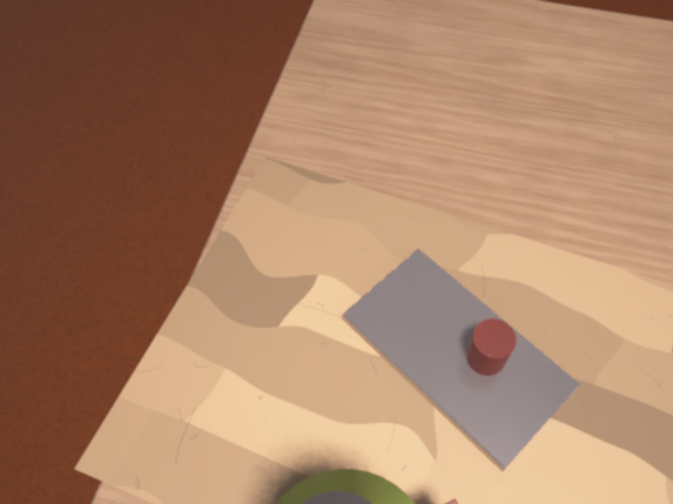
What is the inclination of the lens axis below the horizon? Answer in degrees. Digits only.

58

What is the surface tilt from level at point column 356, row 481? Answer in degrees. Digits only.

63

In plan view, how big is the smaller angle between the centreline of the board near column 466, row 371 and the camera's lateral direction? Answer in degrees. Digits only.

47

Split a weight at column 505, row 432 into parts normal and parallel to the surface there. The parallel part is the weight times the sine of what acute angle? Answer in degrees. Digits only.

0

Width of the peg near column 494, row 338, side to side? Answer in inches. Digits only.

1

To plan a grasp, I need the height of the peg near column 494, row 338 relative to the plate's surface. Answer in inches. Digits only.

1

